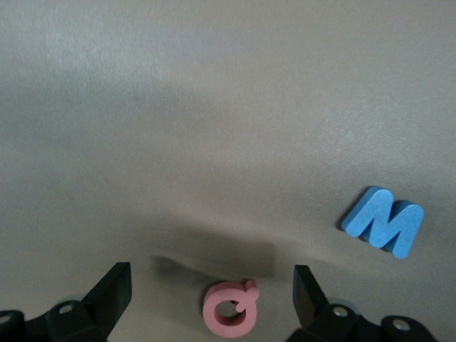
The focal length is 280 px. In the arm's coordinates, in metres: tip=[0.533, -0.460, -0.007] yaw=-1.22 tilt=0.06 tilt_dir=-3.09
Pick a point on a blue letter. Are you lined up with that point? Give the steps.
Blue letter: at (387, 224)
Spot straight below the gripper: (212, 278)
Offset right in the picture ≈ 0.097 m
Offset up in the picture ≈ 0.035 m
Picture right, in the arm's axes = (cos(yaw), sin(yaw)) = (cos(-1.22), sin(-1.22)) = (0.344, -0.939)
Picture up, in the arm's axes = (-sin(yaw), cos(yaw)) = (0.939, 0.344)
Move = offset right × picture right + offset up × picture up = 0.097 × (0.344, -0.939) + 0.035 × (0.939, 0.344) = (0.066, -0.079) m
Goal = tip + move = (0.533, -0.460) + (0.066, -0.079) = (0.599, -0.539) m
Length of the move = √(0.066² + (-0.079)²) = 0.103 m
Lined up (within 0.02 m)? 0.103 ≥ 0.02, so no
